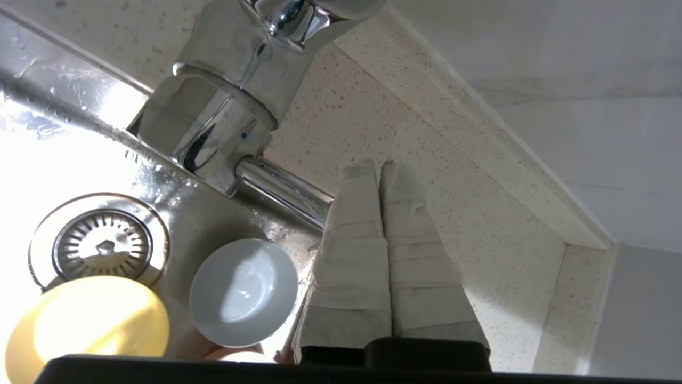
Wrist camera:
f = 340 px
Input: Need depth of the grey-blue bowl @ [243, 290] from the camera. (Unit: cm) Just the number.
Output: 39.1
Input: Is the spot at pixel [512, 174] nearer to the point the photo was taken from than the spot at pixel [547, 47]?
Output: no
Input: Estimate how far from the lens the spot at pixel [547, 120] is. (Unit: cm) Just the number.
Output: 22.7
